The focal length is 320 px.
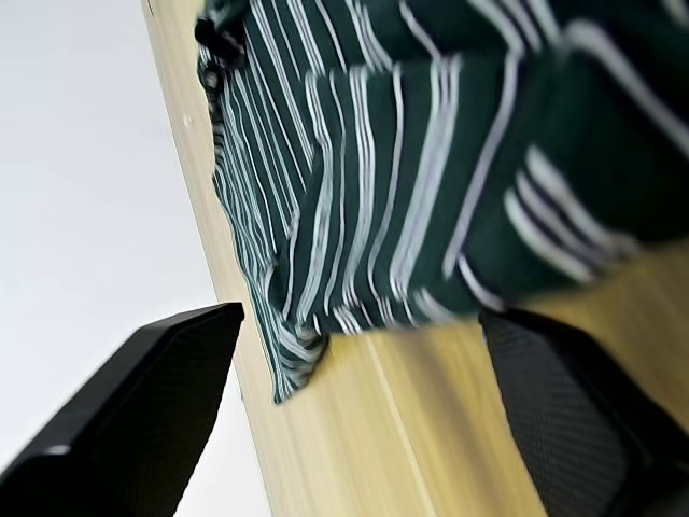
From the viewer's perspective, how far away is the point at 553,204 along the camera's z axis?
0.07 m

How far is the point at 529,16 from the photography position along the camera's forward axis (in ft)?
0.24

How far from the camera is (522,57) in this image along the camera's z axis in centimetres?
7.6

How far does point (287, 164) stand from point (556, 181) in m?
0.16

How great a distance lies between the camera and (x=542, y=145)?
75 millimetres

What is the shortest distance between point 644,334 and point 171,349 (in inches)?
3.77

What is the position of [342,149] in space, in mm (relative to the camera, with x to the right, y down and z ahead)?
(-3, -57, 143)

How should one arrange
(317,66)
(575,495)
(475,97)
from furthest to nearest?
(317,66), (475,97), (575,495)

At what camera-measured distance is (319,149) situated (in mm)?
162

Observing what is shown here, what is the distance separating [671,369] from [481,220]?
0.169 ft

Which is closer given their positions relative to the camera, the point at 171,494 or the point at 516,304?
the point at 171,494

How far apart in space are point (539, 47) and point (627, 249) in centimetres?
4.8

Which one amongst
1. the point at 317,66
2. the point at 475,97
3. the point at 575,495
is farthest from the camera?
the point at 317,66

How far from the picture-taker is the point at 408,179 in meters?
0.11

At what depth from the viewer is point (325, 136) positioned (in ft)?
0.51

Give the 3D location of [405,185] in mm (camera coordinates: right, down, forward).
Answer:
(19, -33, 113)

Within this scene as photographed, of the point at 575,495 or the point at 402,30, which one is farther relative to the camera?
the point at 402,30

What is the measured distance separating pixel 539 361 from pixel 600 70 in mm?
59

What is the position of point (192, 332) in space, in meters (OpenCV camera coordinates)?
(-0.034, 0.011, 0.070)

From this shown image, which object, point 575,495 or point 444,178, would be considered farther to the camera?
point 444,178

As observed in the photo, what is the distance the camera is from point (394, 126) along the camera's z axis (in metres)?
0.11

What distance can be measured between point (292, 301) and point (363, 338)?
6.4cm

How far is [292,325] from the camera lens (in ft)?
0.70
